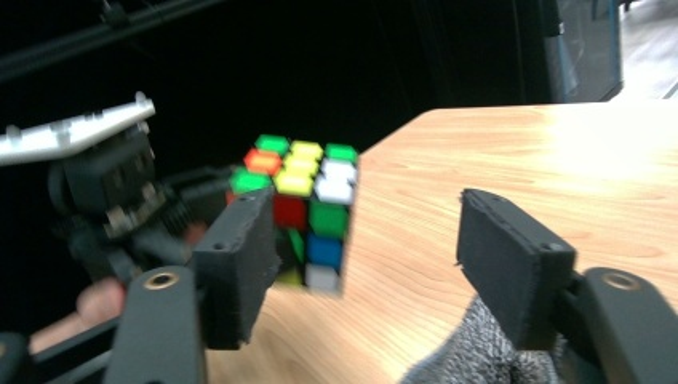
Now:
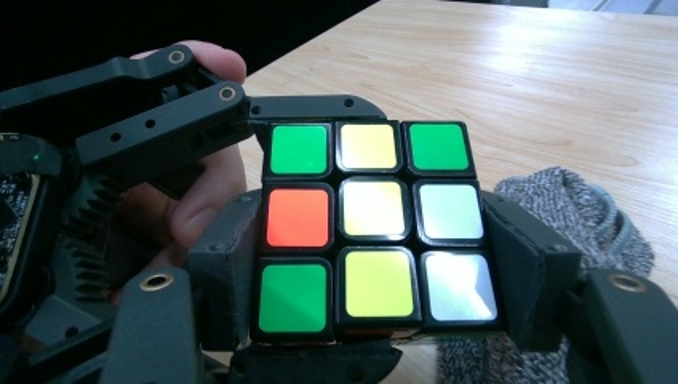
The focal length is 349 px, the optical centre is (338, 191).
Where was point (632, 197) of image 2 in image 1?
hidden
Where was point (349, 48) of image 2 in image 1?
[392, 159]
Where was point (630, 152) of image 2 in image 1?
[654, 243]
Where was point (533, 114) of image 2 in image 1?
[553, 208]
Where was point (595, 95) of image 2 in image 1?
[618, 185]
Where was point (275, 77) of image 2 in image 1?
hidden
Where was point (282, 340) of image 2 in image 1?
out of view
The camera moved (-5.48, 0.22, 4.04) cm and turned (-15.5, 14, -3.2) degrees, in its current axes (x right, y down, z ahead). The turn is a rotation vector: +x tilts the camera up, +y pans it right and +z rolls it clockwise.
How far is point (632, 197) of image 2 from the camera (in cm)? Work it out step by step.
Same point in image 1: hidden, so can't triangulate
Depth ≈ 21.9 cm
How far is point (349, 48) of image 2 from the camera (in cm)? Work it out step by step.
Same point in image 1: (392, 159)
Lens distortion: small
Corrected for the turn = (392, 159) rotated by (15.5, -14, 3.2) degrees = (311, 60)
Parallax in x = 311 - 349 = -38 px
Pixels from centre = 311 - 338 = -27 px
Depth = (focal length · move right - pixels from centre · move ahead) / parallax = (349 · (-5.48) - (-27) · 4.04) / (-38) = (-1912.52 - (-109.08)) / (-38) = -1803.44 / (-38) = 47.5 cm
